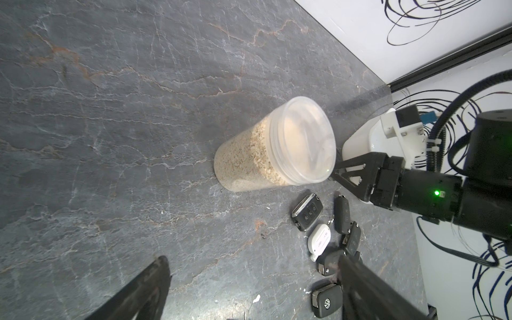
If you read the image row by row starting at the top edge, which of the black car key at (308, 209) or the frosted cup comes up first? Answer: the frosted cup
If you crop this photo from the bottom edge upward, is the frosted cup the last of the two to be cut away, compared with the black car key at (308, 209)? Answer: yes
